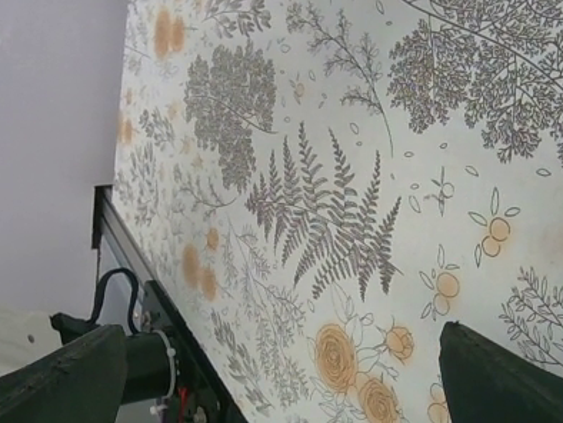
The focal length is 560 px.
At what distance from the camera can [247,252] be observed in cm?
40.6

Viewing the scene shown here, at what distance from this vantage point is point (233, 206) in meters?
0.42

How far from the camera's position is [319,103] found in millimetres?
326

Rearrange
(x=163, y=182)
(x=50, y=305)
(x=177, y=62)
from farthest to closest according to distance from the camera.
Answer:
(x=50, y=305) > (x=163, y=182) > (x=177, y=62)

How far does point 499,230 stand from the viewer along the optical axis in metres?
0.22

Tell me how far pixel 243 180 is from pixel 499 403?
1.044 ft

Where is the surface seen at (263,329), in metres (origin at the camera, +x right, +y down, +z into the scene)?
(-0.013, 0.083, 0.388)

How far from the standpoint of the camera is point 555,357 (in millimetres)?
201

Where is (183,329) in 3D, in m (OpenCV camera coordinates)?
(-0.092, 0.111, 0.522)

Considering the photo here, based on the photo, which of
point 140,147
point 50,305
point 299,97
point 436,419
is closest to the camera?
point 436,419

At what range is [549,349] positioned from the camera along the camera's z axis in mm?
203

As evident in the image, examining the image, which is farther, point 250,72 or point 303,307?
point 250,72

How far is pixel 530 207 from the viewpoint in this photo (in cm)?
21.1

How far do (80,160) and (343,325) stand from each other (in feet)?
1.70

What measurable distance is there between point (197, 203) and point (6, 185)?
13.40 inches

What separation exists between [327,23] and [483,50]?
112 millimetres

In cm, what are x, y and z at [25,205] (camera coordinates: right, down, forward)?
(-32.5, -0.8, 71.5)

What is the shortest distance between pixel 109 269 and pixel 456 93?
60.4 centimetres

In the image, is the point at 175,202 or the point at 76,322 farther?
the point at 175,202

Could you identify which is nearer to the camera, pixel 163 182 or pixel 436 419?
pixel 436 419

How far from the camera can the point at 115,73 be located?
2.257 feet

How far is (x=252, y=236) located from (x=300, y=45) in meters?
0.13

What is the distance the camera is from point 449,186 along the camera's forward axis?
9.66 inches
